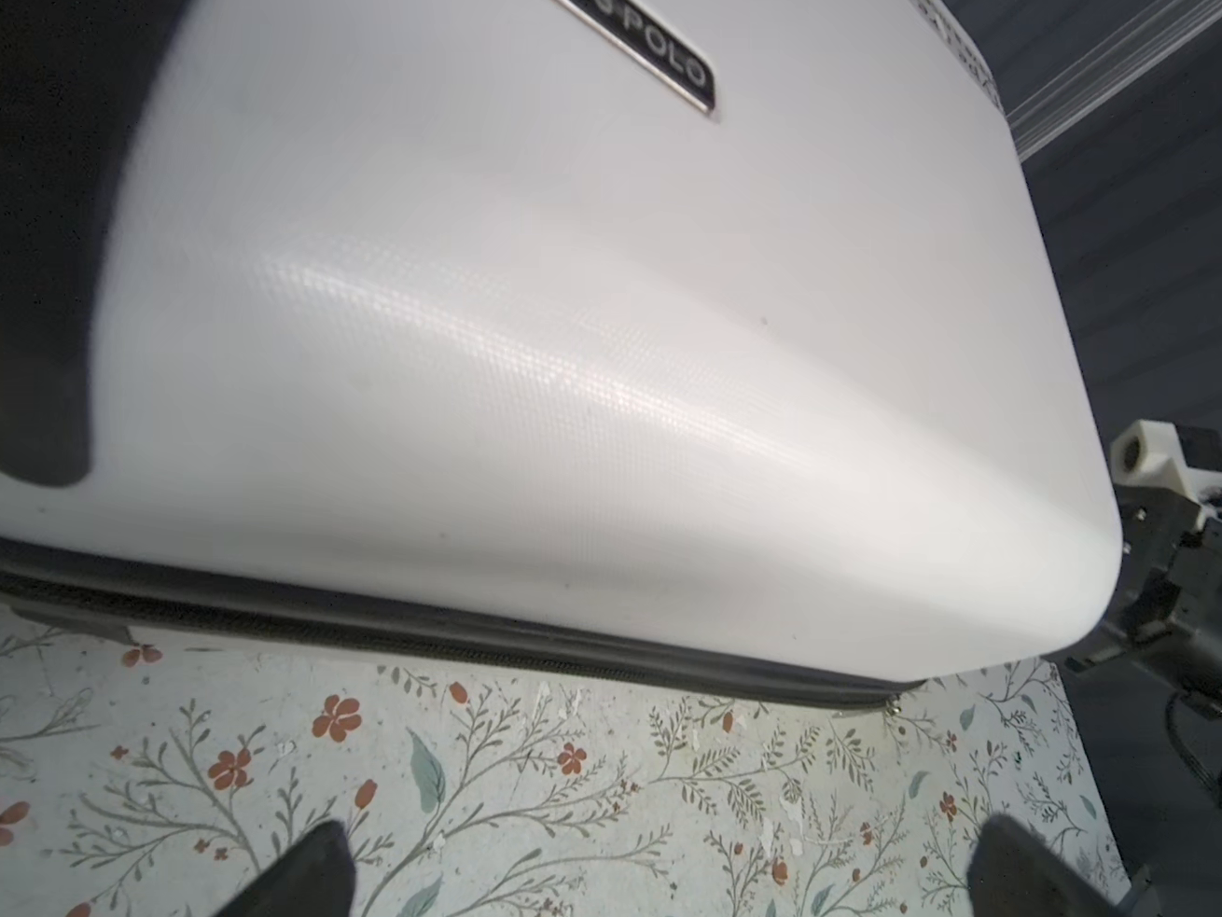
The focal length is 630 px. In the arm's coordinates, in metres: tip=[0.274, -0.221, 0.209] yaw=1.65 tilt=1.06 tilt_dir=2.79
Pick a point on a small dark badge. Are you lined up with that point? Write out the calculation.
Small dark badge: at (688, 76)
Where the gripper would land if it went straight down: (343, 840)
Offset right in the image ≈ -0.005 m (measured parallel to the ground, though from here the point appears right of the landing spot)
Offset up in the image ≈ 0.144 m
Image right, in the arm's axes = (cos(yaw), sin(yaw)) = (cos(1.65), sin(1.65)) = (-0.079, 0.997)
Image up, in the arm's axes = (-sin(yaw), cos(yaw)) = (-0.997, -0.079)
Move = offset right × image right + offset up × image up = -0.005 × (-0.079, 0.997) + 0.144 × (-0.997, -0.079) = (-0.143, -0.016) m
Goal = tip + move = (0.274, -0.221) + (-0.143, -0.016) = (0.131, -0.237) m
Length of the move = √((-0.143)² + (-0.016)²) = 0.144 m
Lined up (within 0.02 m)? 0.144 ≥ 0.02, so no
